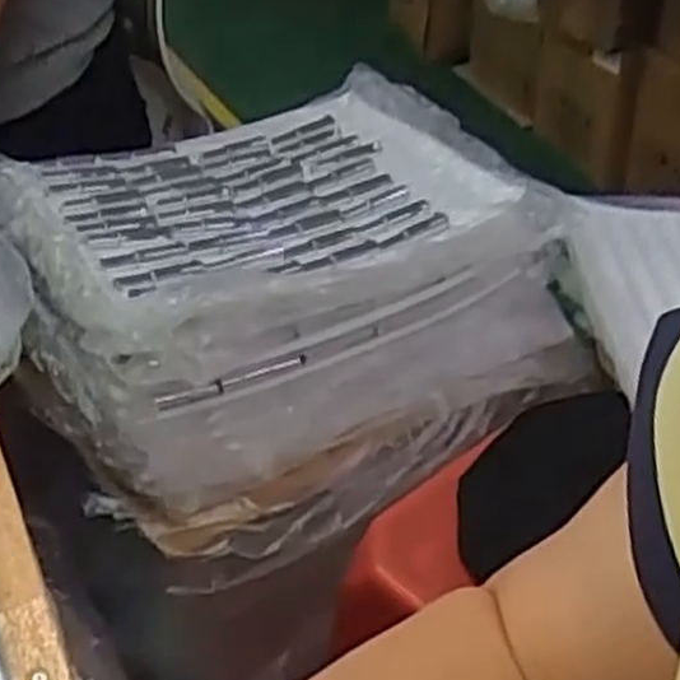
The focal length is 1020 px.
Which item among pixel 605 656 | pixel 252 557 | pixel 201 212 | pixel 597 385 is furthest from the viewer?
pixel 597 385

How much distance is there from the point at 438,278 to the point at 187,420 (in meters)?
0.266

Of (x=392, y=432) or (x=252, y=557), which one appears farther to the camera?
(x=392, y=432)

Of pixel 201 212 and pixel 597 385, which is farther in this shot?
pixel 597 385

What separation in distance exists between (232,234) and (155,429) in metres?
0.195

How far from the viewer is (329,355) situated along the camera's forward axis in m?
0.913

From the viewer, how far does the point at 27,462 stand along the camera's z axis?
88.6 cm

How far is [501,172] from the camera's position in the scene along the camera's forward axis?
102.0cm

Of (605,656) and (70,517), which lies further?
(70,517)

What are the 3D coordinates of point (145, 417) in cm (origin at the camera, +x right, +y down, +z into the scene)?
(-15.4, 6.1, 80.3)

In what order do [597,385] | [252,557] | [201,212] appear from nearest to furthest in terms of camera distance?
[252,557], [201,212], [597,385]

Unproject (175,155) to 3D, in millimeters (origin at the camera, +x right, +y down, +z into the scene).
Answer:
(-171, -191, 1043)

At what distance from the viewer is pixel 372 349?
93.7 centimetres

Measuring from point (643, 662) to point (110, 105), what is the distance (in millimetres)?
960

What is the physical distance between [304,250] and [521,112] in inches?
77.48

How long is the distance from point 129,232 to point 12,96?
287 mm

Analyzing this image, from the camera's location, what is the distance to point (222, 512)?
0.852 m

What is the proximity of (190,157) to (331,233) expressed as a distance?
0.205 meters

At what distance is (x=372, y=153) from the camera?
1041 millimetres

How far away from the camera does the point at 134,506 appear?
33.92 inches

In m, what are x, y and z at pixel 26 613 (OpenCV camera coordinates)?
(-0.152, 0.132, 0.492)

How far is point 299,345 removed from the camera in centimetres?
88.6

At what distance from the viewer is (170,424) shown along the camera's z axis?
83.3 cm
